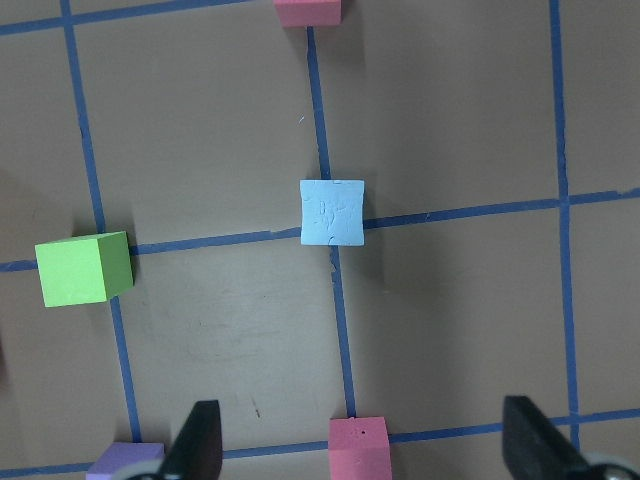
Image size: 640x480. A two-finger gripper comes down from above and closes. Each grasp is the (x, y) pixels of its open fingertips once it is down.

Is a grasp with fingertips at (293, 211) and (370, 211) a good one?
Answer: Yes

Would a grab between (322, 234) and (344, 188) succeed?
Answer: No

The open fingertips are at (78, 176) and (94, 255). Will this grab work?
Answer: No

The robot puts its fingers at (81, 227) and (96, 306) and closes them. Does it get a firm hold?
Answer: Yes

